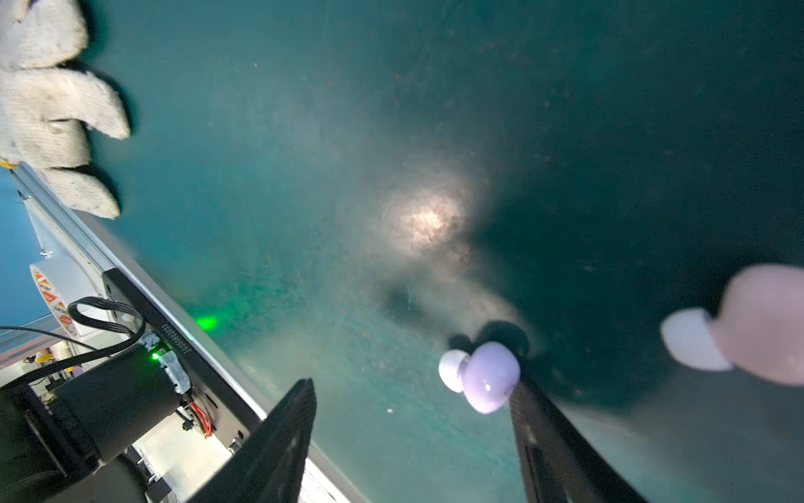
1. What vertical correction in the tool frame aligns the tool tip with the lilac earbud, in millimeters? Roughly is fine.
up: 7
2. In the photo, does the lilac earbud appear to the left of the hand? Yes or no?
No
